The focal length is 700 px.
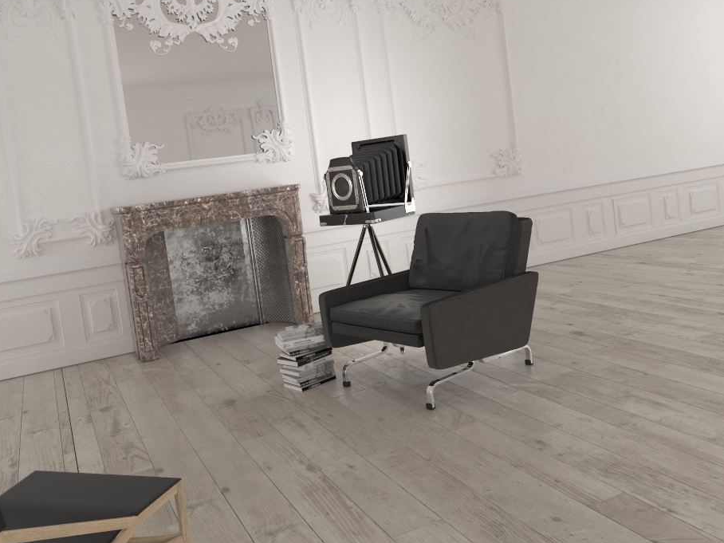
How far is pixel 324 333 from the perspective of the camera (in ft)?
14.5

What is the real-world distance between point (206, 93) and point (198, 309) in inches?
75.8

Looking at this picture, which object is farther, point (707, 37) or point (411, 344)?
point (707, 37)

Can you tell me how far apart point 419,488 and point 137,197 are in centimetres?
393

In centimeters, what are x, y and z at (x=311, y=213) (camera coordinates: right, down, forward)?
(-48, -55, 660)

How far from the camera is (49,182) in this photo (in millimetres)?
5622

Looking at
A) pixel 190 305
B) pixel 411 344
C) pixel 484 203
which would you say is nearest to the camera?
pixel 411 344

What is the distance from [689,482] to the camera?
2.78m

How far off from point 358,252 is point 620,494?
2.79 metres

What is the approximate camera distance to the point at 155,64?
588cm

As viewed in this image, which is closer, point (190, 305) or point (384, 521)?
point (384, 521)

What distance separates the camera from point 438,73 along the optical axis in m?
7.04

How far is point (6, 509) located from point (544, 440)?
2.21 meters

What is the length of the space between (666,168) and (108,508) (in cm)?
793

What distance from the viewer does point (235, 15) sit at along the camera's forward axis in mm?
6098

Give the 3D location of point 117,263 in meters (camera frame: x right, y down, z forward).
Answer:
(-2.04, -0.07, 5.87)

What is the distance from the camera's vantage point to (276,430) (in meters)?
3.84

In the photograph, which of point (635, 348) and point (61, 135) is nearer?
point (635, 348)

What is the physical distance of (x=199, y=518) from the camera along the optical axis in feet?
9.74

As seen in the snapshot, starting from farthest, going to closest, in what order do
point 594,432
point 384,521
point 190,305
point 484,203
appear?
point 484,203 → point 190,305 → point 594,432 → point 384,521

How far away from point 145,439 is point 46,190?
267 cm

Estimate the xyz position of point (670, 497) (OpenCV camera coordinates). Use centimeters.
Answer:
(113, 83, 269)

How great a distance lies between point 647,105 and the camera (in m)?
8.27
